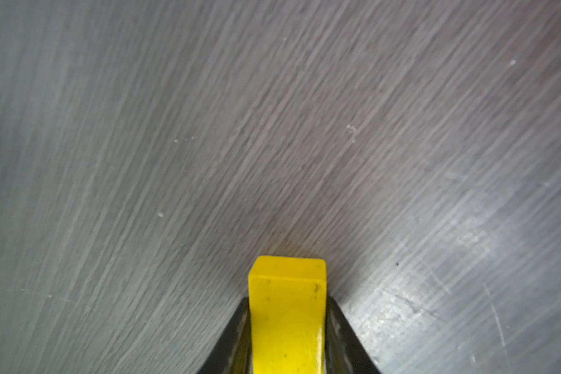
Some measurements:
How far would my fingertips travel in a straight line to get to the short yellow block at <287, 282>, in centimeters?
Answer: 2.2 cm.
